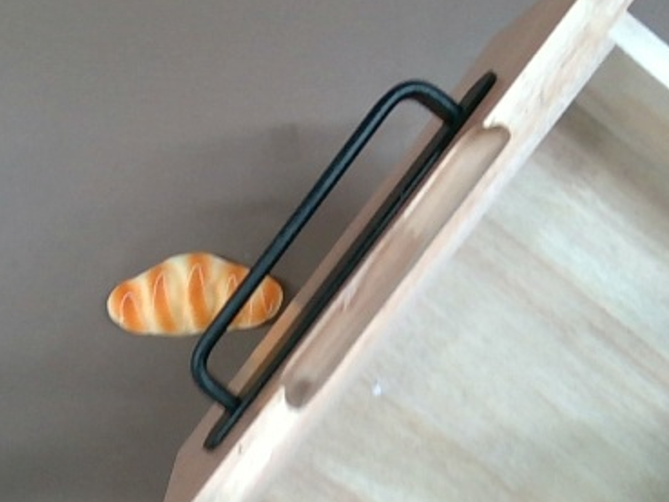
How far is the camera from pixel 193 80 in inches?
21.78

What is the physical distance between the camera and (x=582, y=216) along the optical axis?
1.252 ft

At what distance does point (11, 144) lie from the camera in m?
0.535

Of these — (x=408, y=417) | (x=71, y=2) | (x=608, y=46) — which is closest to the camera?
(x=608, y=46)

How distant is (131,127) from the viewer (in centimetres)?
54.8

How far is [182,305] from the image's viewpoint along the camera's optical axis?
53.0 centimetres

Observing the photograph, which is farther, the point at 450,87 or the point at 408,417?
the point at 450,87

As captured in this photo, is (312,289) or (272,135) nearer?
(312,289)

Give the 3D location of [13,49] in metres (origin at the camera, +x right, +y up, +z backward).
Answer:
(-0.249, 0.156, -0.533)

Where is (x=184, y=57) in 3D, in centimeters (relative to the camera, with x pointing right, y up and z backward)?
(-11.8, 15.0, -55.2)

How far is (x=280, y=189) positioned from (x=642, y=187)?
270 millimetres

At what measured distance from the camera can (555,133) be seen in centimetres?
37.6

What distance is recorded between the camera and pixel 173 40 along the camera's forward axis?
1.805ft

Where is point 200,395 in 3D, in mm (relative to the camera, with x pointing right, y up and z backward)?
(-110, -119, -560)

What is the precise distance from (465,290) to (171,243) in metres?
0.270

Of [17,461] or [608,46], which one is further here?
[17,461]

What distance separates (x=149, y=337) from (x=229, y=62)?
226 mm

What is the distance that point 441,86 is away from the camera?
0.582 m

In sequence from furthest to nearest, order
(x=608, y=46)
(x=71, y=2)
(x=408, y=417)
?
(x=71, y=2)
(x=408, y=417)
(x=608, y=46)

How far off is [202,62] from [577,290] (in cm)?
33.2

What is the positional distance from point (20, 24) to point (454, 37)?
336 mm

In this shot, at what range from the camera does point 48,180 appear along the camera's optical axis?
539 millimetres

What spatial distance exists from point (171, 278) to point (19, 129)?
0.168 metres
